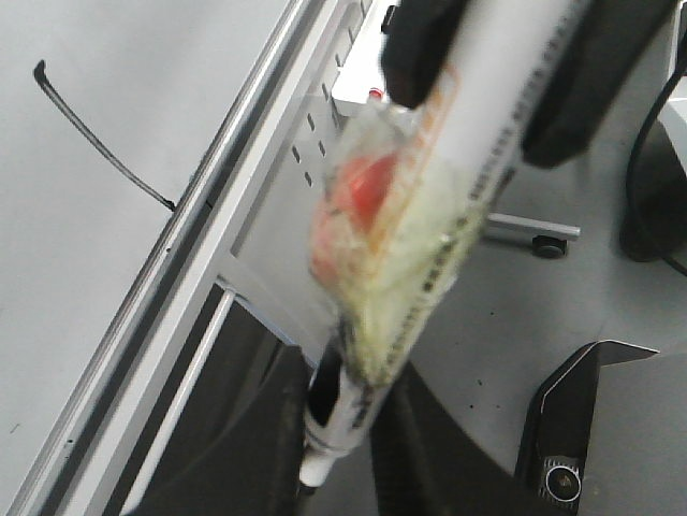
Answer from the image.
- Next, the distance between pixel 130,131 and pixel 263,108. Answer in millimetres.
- 143 millimetres
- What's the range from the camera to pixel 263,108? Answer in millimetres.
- 430 millimetres
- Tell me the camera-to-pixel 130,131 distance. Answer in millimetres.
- 306 millimetres
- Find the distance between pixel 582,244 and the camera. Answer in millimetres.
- 1134 millimetres
